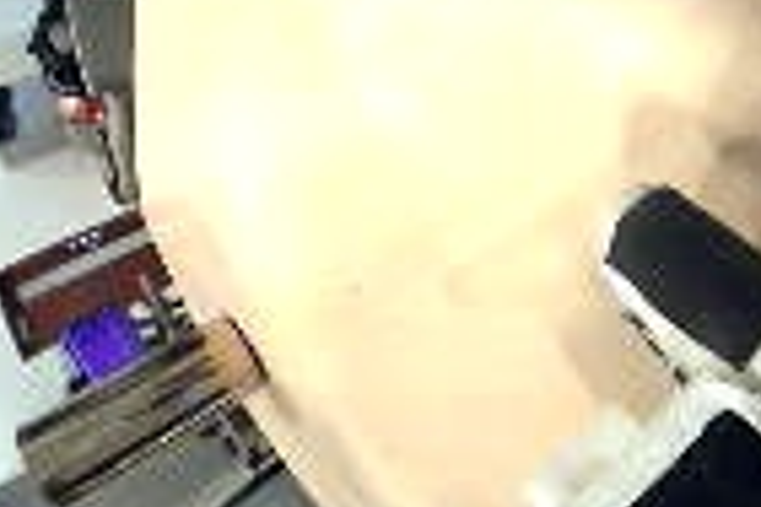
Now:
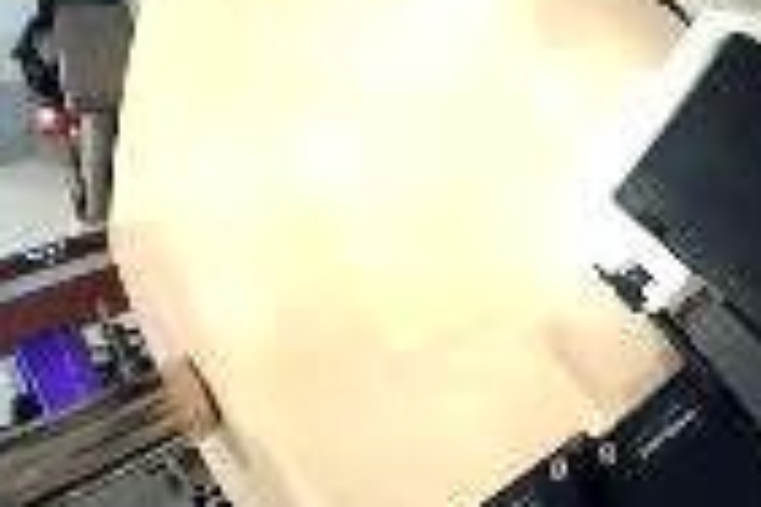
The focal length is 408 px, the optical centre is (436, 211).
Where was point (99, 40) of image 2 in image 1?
[113, 22]
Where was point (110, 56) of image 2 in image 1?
[125, 35]
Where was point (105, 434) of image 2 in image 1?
[150, 398]
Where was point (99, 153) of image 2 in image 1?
[124, 128]
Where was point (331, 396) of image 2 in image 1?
[380, 335]
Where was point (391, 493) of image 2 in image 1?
[452, 441]
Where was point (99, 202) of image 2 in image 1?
[129, 175]
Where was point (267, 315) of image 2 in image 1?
[301, 252]
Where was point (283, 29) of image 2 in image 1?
out of view
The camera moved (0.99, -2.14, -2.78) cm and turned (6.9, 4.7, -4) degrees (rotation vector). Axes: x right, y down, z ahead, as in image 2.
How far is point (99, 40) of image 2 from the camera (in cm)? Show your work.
In image 1: (113, 22)
Lens distortion: too large to triangulate
Estimated depth ≈ 210.2 cm
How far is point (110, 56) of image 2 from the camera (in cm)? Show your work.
In image 1: (125, 35)
Lens distortion: too large to triangulate
Estimated depth ≈ 213.4 cm
